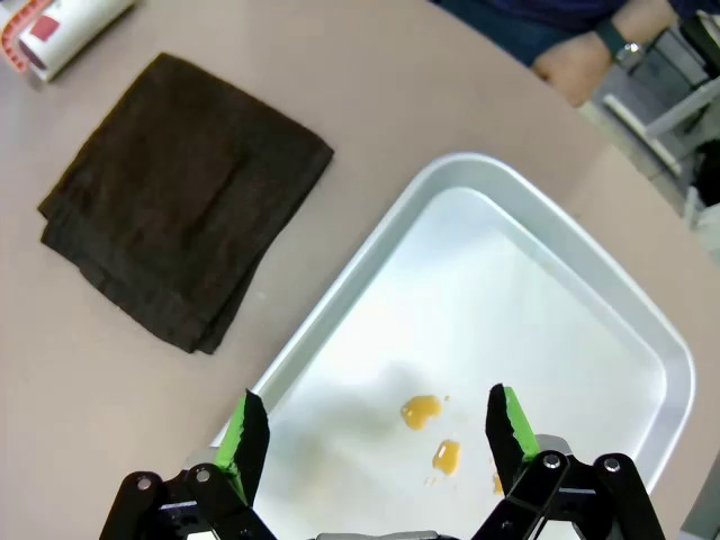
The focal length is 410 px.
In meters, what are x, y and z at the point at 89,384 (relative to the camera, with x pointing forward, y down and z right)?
(0.223, 0.070, -0.178)

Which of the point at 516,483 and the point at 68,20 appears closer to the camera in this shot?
the point at 516,483

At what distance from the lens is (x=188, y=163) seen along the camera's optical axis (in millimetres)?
251

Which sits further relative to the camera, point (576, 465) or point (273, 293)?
point (273, 293)

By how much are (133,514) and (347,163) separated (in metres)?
0.241

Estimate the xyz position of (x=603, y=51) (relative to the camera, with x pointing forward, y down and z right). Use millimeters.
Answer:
(352, -252, 271)

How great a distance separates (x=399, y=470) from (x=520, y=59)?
0.443m

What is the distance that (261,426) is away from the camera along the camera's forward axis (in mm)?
127

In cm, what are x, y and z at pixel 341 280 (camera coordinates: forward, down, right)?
(22.6, 0.2, -1.0)

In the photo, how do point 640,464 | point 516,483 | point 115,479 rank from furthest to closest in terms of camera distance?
point 640,464, point 115,479, point 516,483

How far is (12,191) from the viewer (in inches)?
9.18

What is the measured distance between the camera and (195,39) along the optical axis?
272 mm

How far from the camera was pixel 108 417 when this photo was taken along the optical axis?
0.221 meters

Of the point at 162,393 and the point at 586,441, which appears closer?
the point at 162,393

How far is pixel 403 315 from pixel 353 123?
0.137 meters

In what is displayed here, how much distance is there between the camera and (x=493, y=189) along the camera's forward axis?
0.884 feet

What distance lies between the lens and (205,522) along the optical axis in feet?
0.267

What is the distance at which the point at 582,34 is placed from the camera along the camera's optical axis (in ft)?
1.183

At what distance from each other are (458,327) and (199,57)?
0.276 metres

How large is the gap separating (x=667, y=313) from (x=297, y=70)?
0.366 metres

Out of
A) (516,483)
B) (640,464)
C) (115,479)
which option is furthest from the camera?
(640,464)

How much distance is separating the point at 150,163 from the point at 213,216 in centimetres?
6.4

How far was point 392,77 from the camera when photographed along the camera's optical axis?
0.943ft
